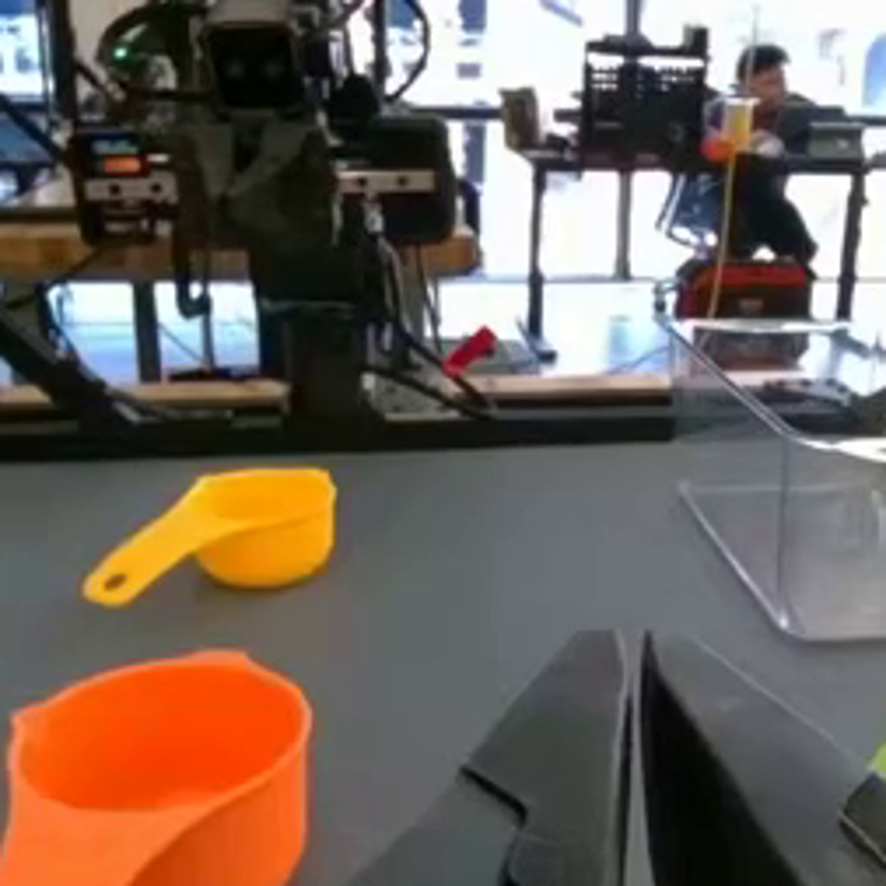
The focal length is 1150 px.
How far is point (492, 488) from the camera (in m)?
0.74
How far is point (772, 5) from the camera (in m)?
4.41
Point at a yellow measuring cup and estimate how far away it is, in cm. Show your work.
Position in the image: (246, 523)
Opposite edges: (121, 546), (333, 519)
Apparent size = √((333 − 121)² + (546 − 519)²) = 214 px
True size ≈ 10.6 cm
Distance from the camera = focal length × true size ÷ apparent size = 1150 × 10.6 ÷ 214 = 57.0 cm
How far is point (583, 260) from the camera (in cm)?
422.8
